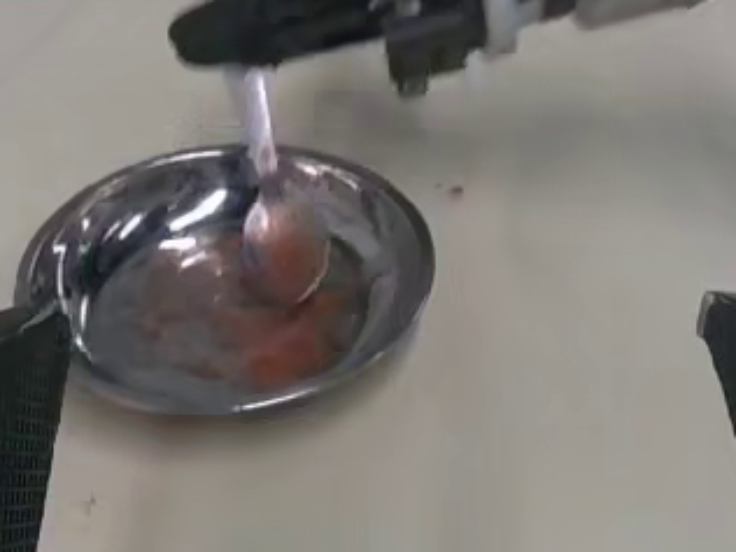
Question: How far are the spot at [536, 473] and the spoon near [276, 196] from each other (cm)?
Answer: 14.0 cm

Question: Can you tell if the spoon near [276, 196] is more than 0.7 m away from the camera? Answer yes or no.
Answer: no

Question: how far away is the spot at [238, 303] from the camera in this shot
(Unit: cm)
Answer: 32.3 cm

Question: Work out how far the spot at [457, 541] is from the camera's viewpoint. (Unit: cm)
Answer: 26.2 cm

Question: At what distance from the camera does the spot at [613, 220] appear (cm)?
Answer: 37.4 cm

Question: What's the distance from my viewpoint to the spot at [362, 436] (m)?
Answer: 0.290 m

